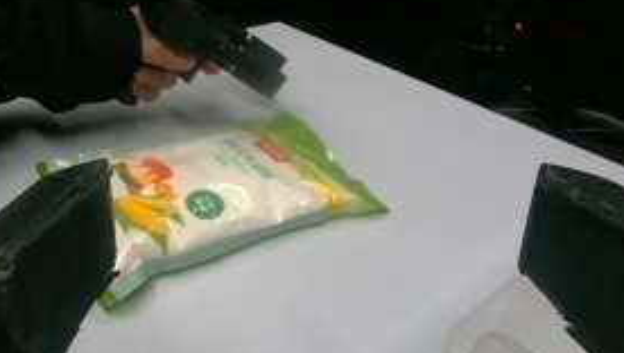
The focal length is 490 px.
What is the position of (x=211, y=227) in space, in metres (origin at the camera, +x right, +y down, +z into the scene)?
(-0.064, 0.032, 0.308)

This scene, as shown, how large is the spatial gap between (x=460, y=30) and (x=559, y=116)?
0.535 metres

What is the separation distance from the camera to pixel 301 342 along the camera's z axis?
0.276 meters

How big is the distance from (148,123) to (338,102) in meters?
0.203

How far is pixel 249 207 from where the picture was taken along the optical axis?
1.077 feet

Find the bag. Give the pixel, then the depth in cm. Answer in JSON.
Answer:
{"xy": [209, 193], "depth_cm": 32.4}

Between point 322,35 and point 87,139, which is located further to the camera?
point 322,35

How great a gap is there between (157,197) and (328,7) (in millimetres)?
1513

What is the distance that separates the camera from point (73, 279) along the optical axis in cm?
7.4

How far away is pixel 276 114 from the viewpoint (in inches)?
18.62

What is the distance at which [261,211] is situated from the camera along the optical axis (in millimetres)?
330

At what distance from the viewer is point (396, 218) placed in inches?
14.96

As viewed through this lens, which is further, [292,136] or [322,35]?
[322,35]

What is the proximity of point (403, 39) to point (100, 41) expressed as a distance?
142.0 centimetres

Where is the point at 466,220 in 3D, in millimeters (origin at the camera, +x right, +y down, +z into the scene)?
(117, 34, 389)

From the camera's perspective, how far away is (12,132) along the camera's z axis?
41.6cm

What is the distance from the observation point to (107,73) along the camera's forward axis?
380 mm
